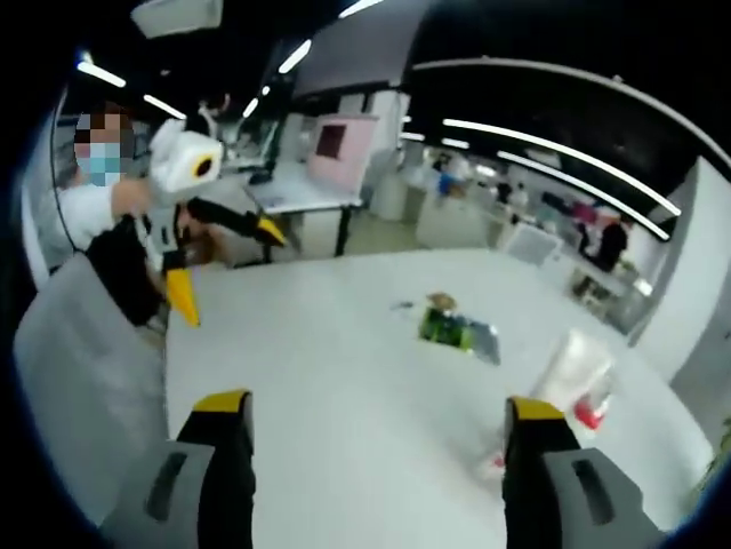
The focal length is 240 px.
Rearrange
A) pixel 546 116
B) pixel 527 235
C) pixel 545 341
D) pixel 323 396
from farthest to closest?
1. pixel 546 116
2. pixel 527 235
3. pixel 545 341
4. pixel 323 396

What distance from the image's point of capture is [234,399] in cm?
8.3

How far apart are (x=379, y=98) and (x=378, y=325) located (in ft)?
13.876

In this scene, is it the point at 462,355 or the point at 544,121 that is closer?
the point at 462,355

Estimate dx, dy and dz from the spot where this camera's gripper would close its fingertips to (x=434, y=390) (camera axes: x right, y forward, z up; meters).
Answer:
(0.065, 0.186, -0.091)

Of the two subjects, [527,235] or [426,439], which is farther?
[527,235]

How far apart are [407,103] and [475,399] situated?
4.690 metres

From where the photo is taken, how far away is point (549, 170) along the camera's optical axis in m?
2.992

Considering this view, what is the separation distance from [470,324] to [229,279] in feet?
1.653

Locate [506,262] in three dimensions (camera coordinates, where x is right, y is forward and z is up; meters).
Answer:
(0.546, 0.948, 0.103)

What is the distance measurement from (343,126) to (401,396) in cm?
71.2

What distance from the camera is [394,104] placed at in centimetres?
335.2

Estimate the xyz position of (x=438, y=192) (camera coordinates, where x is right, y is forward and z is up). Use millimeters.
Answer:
(692, 2704, 1119)

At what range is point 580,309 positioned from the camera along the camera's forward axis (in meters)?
0.719

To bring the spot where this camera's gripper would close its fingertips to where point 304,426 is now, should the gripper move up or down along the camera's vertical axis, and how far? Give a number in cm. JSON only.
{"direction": "down", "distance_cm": 10.0}

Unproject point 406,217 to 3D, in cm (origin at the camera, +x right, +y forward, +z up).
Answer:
(39.3, 358.0, 103.8)

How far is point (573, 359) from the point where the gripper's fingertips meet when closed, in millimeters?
167

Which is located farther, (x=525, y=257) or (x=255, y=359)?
(x=525, y=257)

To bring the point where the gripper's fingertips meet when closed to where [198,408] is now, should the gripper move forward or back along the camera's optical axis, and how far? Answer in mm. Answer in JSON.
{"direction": "back", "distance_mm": 60}

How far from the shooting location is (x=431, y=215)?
2.808 meters

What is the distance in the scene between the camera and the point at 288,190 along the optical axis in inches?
24.34

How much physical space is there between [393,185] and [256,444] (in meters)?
3.679

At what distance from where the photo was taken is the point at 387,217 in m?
3.697

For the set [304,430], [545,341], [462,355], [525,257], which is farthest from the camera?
[525,257]

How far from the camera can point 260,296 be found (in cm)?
40.7

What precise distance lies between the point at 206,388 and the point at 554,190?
459.2 centimetres

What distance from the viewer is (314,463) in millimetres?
193
